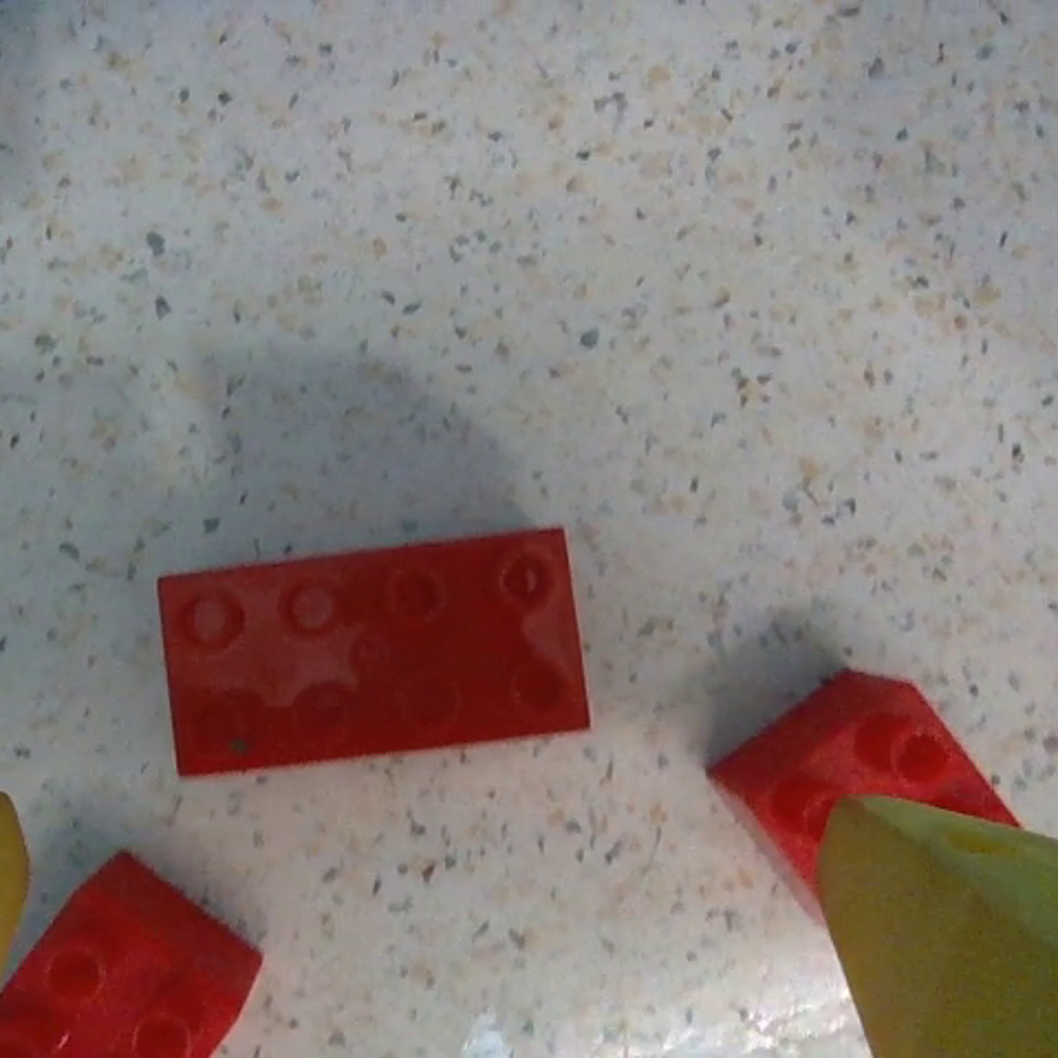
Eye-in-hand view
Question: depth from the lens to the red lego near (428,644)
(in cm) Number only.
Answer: 13.0

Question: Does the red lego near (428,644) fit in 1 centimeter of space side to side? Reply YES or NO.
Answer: NO

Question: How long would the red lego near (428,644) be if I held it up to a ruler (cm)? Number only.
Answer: 6.2

